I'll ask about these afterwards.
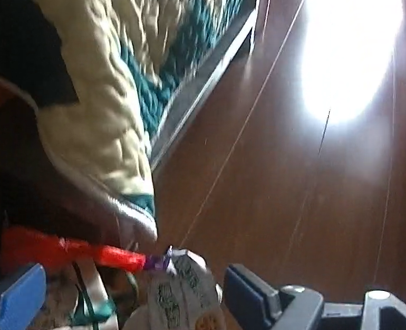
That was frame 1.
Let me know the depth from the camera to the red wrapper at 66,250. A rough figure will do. 440 mm
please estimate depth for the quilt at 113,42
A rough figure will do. 231 mm
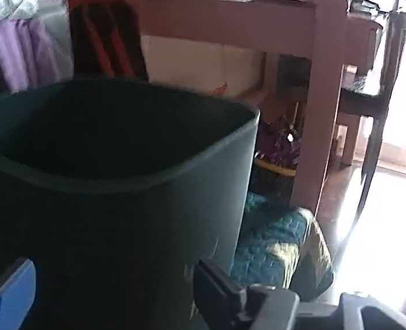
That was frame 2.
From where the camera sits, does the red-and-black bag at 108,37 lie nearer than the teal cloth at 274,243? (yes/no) no
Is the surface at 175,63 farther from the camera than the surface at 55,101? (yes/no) yes
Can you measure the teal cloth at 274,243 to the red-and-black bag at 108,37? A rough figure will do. 498 mm
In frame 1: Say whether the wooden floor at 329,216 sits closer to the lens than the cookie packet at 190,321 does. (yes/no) no
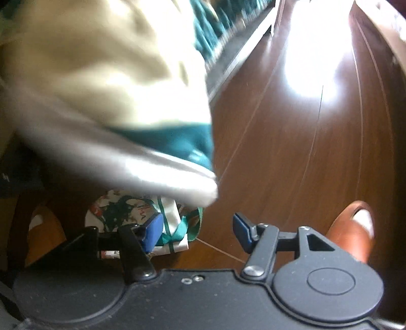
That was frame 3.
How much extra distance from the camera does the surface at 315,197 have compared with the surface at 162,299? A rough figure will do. 267 mm
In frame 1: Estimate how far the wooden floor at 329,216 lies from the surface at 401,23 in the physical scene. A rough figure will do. 843 mm
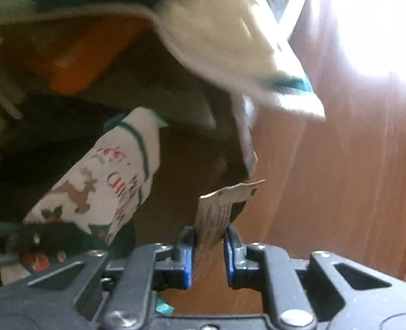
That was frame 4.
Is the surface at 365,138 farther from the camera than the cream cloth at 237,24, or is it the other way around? the surface at 365,138
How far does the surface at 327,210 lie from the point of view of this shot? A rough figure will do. 408 mm
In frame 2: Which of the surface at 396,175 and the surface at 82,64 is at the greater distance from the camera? the surface at 396,175
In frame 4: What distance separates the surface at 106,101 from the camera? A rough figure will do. 463 mm
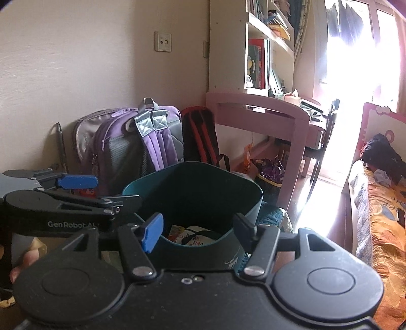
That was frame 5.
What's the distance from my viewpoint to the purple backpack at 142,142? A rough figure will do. 426 mm
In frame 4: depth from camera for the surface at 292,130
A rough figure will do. 477 mm
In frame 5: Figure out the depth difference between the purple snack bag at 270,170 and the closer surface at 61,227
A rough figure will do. 1128 mm
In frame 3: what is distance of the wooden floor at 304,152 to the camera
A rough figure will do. 340 mm
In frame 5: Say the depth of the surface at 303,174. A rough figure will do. 1802 mm
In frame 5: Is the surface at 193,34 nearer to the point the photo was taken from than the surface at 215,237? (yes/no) no
